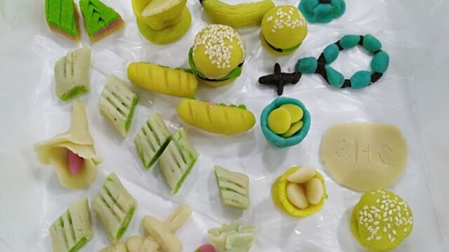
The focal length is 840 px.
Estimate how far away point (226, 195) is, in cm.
43.7
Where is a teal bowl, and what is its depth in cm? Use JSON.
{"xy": [277, 137], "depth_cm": 43.8}
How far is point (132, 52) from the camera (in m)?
0.479
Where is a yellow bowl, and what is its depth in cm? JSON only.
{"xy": [285, 201], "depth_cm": 43.2}
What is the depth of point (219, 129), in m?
0.445
